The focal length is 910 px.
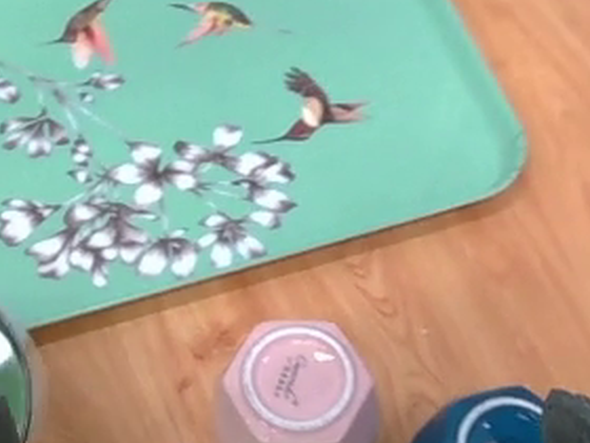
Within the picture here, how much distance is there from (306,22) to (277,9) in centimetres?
2.3

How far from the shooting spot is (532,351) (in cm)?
51.4

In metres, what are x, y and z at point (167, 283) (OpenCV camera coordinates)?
(-0.074, 0.037, 0.524)

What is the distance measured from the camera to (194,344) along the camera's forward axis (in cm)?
50.8

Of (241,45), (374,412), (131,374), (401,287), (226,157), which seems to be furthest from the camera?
(241,45)

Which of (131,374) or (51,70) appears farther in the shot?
(51,70)

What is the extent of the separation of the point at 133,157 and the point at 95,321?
11.3cm

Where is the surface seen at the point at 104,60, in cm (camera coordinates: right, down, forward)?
(-12.7, -10.6, 61.0)

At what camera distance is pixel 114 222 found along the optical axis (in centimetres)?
54.5

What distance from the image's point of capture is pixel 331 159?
0.575m

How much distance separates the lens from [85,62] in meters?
0.609

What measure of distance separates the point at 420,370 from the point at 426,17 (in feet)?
0.861

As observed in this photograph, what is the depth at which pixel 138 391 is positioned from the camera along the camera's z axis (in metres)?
0.492

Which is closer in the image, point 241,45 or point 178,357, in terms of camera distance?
point 178,357

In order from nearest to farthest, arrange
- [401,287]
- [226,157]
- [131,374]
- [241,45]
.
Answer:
[131,374], [401,287], [226,157], [241,45]

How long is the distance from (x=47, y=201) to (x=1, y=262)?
48mm

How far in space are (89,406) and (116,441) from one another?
0.085ft

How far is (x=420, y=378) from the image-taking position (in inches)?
19.79

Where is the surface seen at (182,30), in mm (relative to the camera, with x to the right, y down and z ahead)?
(-77, -128, 627)

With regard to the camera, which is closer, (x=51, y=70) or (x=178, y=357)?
(x=178, y=357)

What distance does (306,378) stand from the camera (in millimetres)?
384

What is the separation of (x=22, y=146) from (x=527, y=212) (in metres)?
0.318

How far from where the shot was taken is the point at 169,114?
23.17 inches
